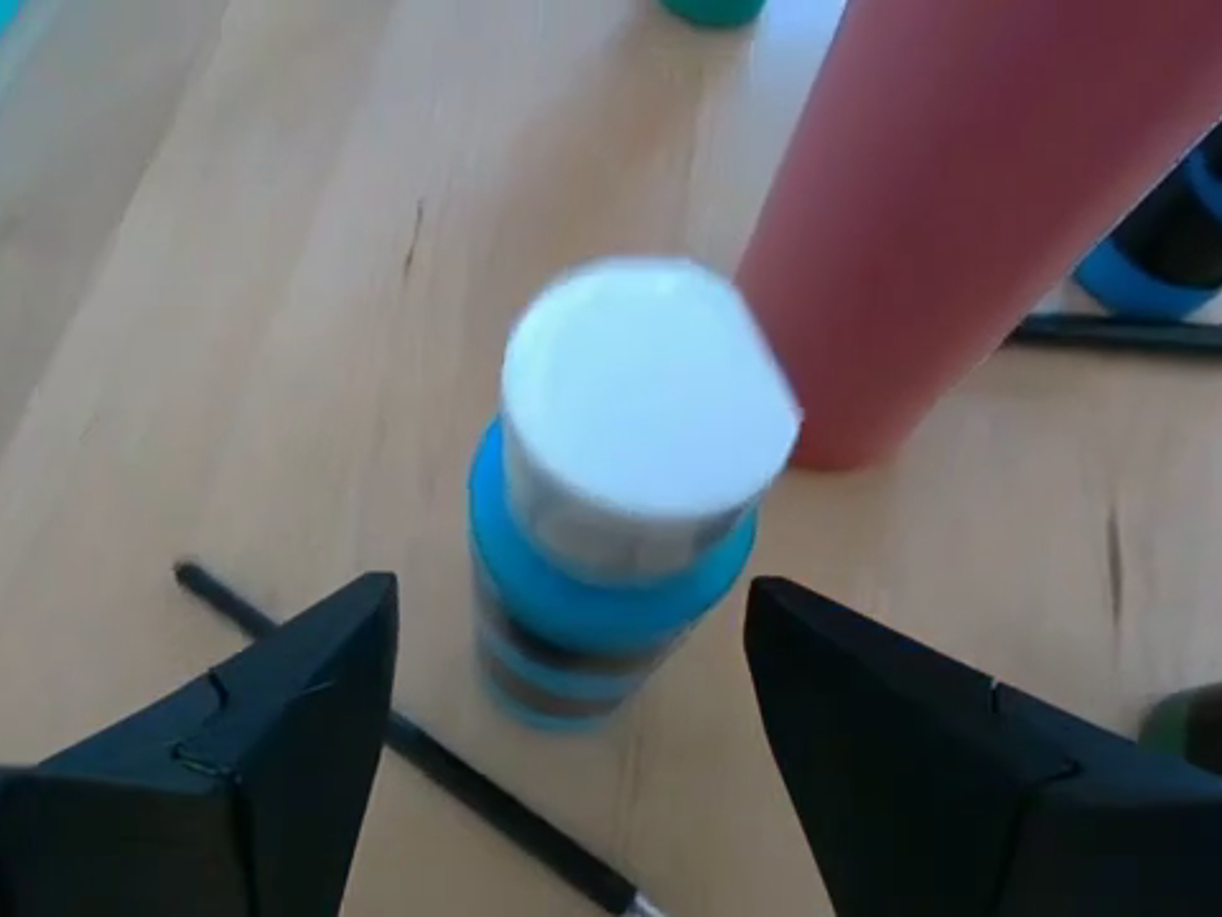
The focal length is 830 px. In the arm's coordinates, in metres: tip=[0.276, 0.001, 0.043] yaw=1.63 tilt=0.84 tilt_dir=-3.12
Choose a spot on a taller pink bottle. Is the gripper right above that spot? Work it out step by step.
Taller pink bottle: pixel (996, 207)
Spot straight below the gripper: (570, 610)
Gap right in the image ≈ 0.056 m
Gap up in the image ≈ 0.048 m
Image right, in the arm's axes = (cos(yaw), sin(yaw)) = (cos(1.63), sin(1.63)) = (-0.059, 0.998)
Image up, in the arm's axes = (-sin(yaw), cos(yaw)) = (-0.998, -0.059)
Move = gap right × image right + gap up × image up = 0.056 × (-0.059, 0.998) + 0.048 × (-0.998, -0.059) = (-0.051, 0.053) m
Target = tip + move = (0.276, 0.001) + (-0.051, 0.053) = (0.225, 0.054) m
Length of the move = √((-0.051)² + 0.053²) = 0.074 m
Lined up (within 0.02 m)? 0.074 ≥ 0.02, so no
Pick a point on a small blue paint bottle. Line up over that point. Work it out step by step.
Small blue paint bottle: pixel (619, 497)
Spot straight below the gripper: (570, 610)
Gap right in the image ≈ -0.002 m
Gap up in the image ≈ -0.006 m (measured in the arm's xy plane; from this camera angle, the point appears above the landing spot)
Image right, in the arm's axes = (cos(yaw), sin(yaw)) = (cos(1.63), sin(1.63)) = (-0.059, 0.998)
Image up, in the arm's axes = (-sin(yaw), cos(yaw)) = (-0.998, -0.059)
Move = gap right × image right + gap up × image up = -0.002 × (-0.059, 0.998) + (-0.006) × (-0.998, -0.059) = (0.006, -0.002) m
Target = tip + move = (0.276, 0.001) + (0.006, -0.002) = (0.282, -0.001) m
Length of the move = √(0.006² + (-0.002)²) = 0.006 m
Lined up already (within 0.02 m)? 0.006 < 0.02, so yes
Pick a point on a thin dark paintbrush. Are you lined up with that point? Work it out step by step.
Thin dark paintbrush: pixel (411, 750)
Spot straight below the gripper: (570, 610)
Gap right in the image ≈ -0.024 m
Gap up in the image ≈ -0.010 m
Image right, in the arm's axes = (cos(yaw), sin(yaw)) = (cos(1.63), sin(1.63)) = (-0.059, 0.998)
Image up, in the arm's axes = (-sin(yaw), cos(yaw)) = (-0.998, -0.059)
Move = gap right × image right + gap up × image up = -0.024 × (-0.059, 0.998) + (-0.010) × (-0.998, -0.059) = (0.011, -0.023) m
Target = tip + move = (0.276, 0.001) + (0.011, -0.023) = (0.287, -0.022) m
Length of the move = √(0.011² + (-0.023)²) = 0.025 m
Lined up (within 0.02 m)? 0.025 ≥ 0.02, so no
